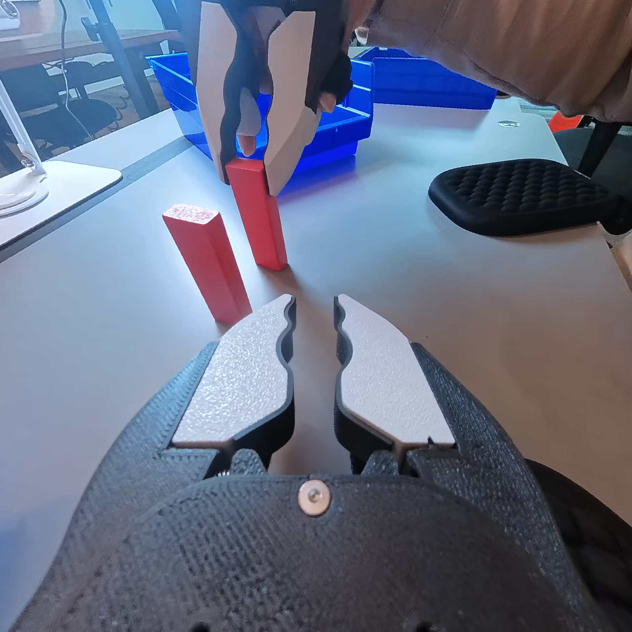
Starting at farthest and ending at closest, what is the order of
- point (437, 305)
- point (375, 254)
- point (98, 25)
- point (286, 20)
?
point (98, 25) > point (375, 254) > point (437, 305) > point (286, 20)

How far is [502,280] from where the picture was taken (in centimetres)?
23.3

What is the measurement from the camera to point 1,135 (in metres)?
1.28

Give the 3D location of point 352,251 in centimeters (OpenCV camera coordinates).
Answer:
(3.6, -6.4, 26.4)

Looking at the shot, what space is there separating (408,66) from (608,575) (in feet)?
2.50

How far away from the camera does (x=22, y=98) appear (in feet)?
4.55

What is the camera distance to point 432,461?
59 mm

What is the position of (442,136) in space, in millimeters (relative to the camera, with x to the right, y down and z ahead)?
(216, -307, 453)

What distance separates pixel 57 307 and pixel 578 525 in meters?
0.36

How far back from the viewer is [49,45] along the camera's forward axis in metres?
1.25

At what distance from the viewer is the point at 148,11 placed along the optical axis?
3.97 metres

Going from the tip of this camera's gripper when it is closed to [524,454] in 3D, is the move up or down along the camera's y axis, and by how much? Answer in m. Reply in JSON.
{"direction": "down", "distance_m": 0.086}

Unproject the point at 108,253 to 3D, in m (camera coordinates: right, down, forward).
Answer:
(-0.211, -0.064, 0.270)

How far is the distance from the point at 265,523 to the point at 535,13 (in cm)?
36.1

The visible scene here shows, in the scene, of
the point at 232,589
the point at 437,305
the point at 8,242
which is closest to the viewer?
the point at 232,589

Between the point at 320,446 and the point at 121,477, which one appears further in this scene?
the point at 320,446

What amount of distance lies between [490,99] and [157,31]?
2196 mm

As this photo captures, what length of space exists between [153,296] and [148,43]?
85.74 inches

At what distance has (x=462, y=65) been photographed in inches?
9.44

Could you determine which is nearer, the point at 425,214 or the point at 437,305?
the point at 437,305

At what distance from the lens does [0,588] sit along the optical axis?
0.12 meters

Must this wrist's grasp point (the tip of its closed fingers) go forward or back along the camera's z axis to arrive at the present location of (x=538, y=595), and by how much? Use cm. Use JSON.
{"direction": "back", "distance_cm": 10.5}

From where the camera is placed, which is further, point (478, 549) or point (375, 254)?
point (375, 254)

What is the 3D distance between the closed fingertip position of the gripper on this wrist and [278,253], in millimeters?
104

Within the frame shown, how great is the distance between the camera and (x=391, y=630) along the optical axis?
0.04 m

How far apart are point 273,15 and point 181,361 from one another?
226 millimetres

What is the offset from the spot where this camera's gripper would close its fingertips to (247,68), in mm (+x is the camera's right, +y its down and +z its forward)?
(-43, -148, 24)
